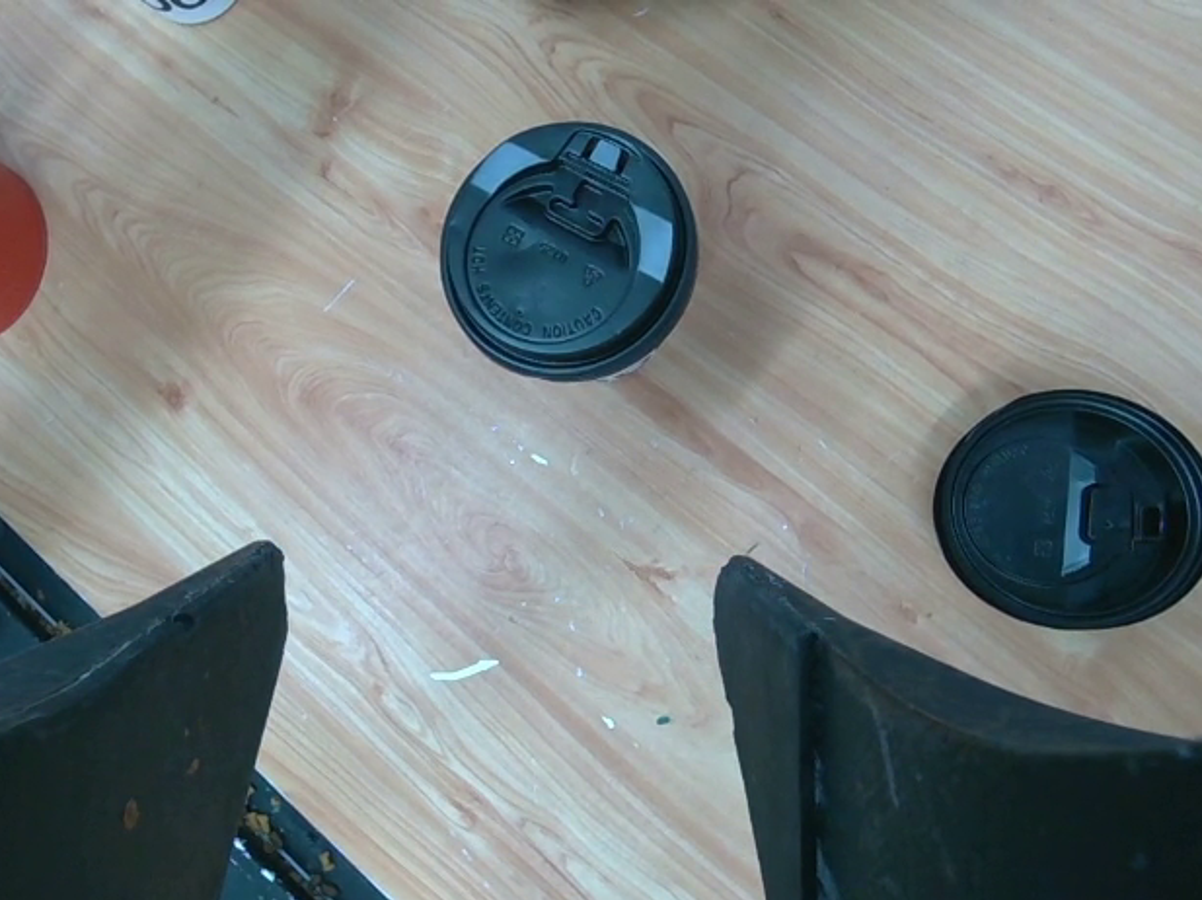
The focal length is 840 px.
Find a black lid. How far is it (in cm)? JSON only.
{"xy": [1076, 491], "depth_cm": 32.4}
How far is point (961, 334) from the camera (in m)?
0.363
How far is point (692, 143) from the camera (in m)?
0.390
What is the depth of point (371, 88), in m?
0.423
